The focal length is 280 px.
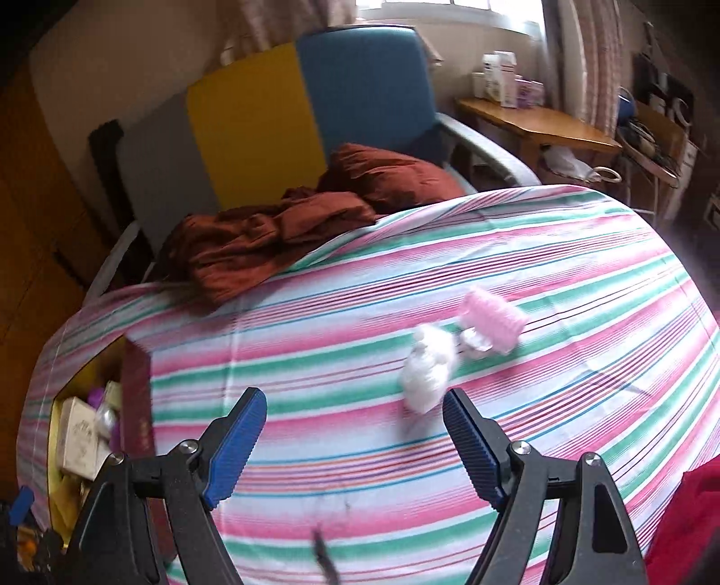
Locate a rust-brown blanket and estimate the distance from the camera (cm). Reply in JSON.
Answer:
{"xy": [252, 243], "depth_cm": 34.3}

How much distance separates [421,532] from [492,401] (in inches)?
4.95

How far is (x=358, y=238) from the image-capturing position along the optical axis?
0.360 meters

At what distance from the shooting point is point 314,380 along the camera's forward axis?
0.257m

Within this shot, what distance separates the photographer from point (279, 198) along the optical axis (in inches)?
32.27

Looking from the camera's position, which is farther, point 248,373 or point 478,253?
point 478,253

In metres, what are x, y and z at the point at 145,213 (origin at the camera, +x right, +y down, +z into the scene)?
(-0.789, -0.383, 0.778)

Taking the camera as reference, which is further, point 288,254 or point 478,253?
point 288,254

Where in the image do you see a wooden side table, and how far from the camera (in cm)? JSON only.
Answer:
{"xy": [540, 122], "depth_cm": 59.1}

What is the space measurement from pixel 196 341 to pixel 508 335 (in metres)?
0.350

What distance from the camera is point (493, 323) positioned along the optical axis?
0.228 metres

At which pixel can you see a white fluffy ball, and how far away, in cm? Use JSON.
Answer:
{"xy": [428, 369], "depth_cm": 20.4}

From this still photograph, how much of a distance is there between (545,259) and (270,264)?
1.180 ft

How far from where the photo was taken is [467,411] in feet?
0.306

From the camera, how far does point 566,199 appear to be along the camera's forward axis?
1.152 feet

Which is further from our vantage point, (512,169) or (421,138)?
(421,138)

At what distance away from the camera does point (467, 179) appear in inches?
43.04

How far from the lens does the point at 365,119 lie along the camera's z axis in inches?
26.62

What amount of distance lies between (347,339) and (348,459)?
119 millimetres

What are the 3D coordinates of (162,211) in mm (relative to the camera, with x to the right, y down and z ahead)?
(-703, -376, 787)

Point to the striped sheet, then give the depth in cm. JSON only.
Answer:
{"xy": [563, 252], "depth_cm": 29.0}

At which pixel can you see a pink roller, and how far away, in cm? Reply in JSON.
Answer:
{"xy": [493, 322], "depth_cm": 22.8}
